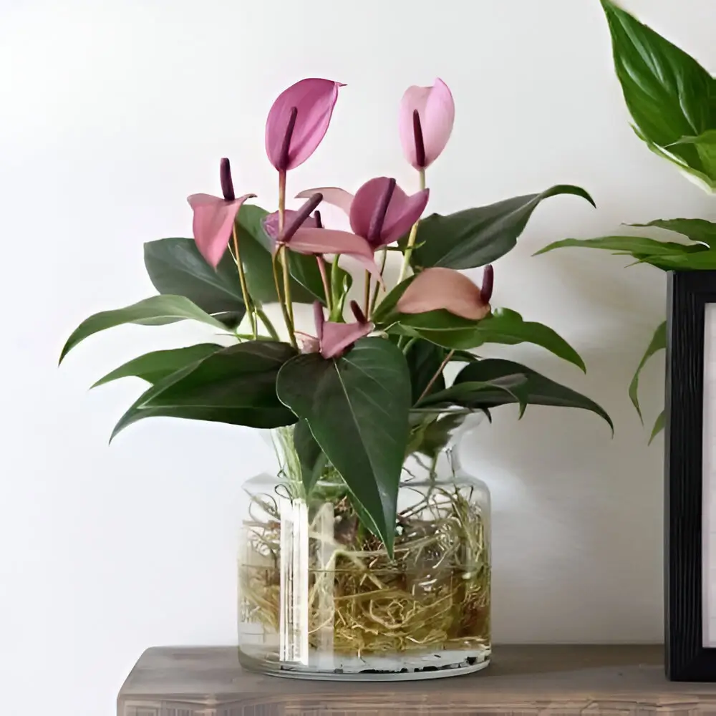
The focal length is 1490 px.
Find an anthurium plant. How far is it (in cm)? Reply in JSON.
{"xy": [353, 341], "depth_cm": 82.1}
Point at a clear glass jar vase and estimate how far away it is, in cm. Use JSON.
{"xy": [356, 579], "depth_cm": 84.6}
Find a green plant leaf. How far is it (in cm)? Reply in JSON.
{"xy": [356, 419], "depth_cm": 78.6}
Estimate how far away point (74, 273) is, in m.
1.029
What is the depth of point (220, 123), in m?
1.039
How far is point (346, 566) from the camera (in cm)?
84.9
